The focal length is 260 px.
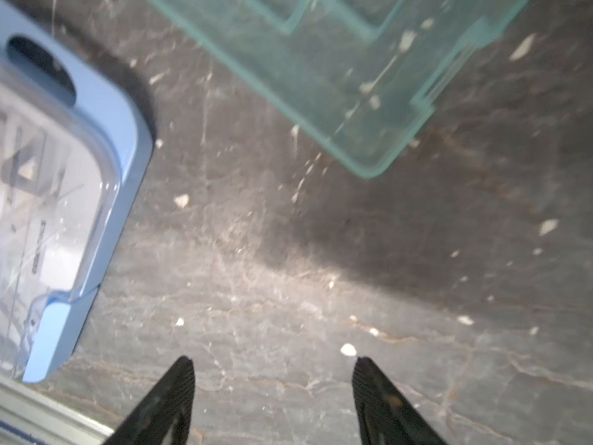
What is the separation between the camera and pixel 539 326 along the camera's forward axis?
0.397 feet

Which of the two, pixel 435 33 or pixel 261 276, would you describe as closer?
pixel 435 33

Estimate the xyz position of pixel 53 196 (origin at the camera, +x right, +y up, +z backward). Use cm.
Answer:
(-11.5, 1.1, -11.4)

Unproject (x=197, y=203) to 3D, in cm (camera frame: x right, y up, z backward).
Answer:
(-5.0, 0.9, -12.7)

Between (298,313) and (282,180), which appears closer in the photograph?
(282,180)

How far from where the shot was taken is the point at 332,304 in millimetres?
133

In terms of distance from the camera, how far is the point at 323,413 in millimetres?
158

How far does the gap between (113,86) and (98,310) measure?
133mm

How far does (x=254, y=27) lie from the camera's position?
99mm

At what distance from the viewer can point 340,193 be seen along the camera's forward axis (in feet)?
0.38

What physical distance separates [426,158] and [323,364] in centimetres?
11.2

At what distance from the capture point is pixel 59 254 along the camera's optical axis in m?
0.12

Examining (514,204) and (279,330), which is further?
(279,330)

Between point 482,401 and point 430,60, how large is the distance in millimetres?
151

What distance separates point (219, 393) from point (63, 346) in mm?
105

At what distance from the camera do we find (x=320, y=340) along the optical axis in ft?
0.47

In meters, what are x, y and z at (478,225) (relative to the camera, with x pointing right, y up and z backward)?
(0.074, -0.001, -0.112)

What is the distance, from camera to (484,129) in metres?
0.10

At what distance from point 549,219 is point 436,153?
49 millimetres

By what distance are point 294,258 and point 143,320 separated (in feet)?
0.35

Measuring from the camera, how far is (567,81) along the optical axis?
9.3 cm
